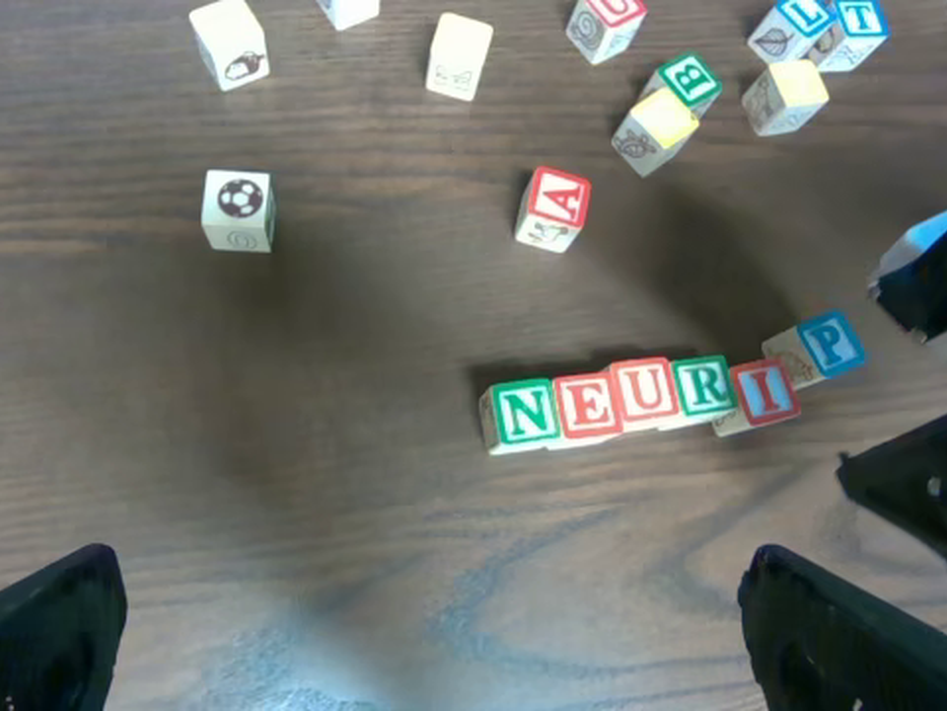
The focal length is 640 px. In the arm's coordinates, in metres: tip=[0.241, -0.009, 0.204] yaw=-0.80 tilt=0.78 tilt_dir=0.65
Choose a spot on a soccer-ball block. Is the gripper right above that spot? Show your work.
Soccer-ball block: at (235, 210)
Spot straight below the gripper: (369, 573)
Offset right in the image ≈ -0.070 m
Offset up in the image ≈ 0.164 m
Image right, in the arm's axes = (cos(yaw), sin(yaw)) = (cos(-0.80), sin(-0.80)) = (0.697, -0.717)
Image up, in the arm's axes = (-sin(yaw), cos(yaw)) = (0.717, 0.697)
Move = offset right × image right + offset up × image up = -0.070 × (0.697, -0.717) + 0.164 × (0.717, 0.697) = (0.069, 0.164) m
Goal = tip + move = (0.241, -0.009) + (0.069, 0.164) = (0.310, 0.155) m
Distance to move = √(0.069² + 0.164²) = 0.178 m
Lined up (within 0.02 m)? 0.178 ≥ 0.02, so no
